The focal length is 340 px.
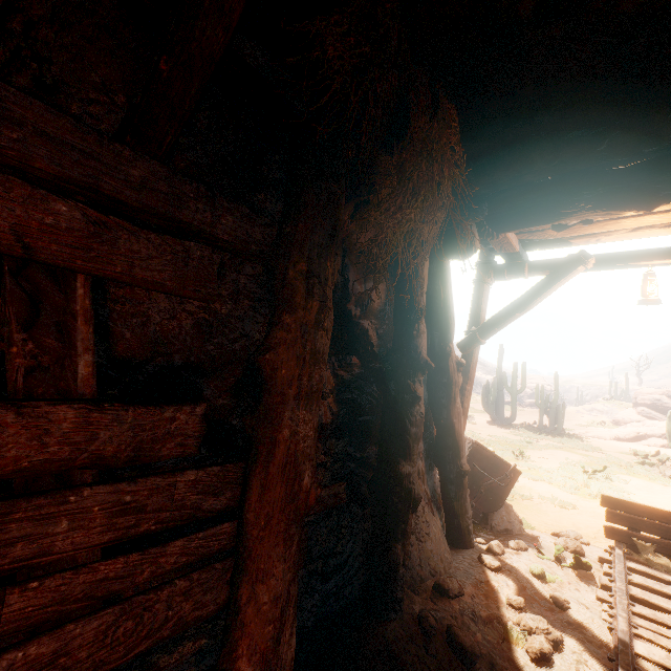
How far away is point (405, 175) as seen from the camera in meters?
1.92

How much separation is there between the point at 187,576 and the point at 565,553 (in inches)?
240

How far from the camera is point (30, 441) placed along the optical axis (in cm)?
109

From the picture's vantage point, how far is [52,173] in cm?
113

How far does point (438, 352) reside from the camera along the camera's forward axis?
4047 millimetres

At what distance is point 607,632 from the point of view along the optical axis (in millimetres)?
3406

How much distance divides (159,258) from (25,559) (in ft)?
3.71

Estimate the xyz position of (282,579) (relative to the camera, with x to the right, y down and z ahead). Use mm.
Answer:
(-253, 1164, 1603)

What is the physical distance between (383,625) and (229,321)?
312 cm

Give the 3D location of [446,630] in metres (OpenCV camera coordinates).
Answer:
(1.04, 2.78, 3.16)

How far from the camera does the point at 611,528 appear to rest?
5.20 metres

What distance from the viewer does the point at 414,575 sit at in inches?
146

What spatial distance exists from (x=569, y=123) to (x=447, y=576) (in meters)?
4.55

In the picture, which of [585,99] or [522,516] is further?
[522,516]

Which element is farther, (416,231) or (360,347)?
(360,347)

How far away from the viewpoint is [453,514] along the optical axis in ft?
15.0

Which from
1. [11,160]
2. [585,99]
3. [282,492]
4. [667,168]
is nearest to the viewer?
[11,160]

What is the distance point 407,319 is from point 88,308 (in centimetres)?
269

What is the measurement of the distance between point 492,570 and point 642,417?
30497 mm

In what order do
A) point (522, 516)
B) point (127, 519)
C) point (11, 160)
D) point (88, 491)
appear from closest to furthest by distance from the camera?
point (11, 160) → point (88, 491) → point (127, 519) → point (522, 516)

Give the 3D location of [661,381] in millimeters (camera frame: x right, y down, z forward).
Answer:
(63252, 8861, 65188)

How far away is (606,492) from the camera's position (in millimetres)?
9719

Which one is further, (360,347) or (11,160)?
(360,347)
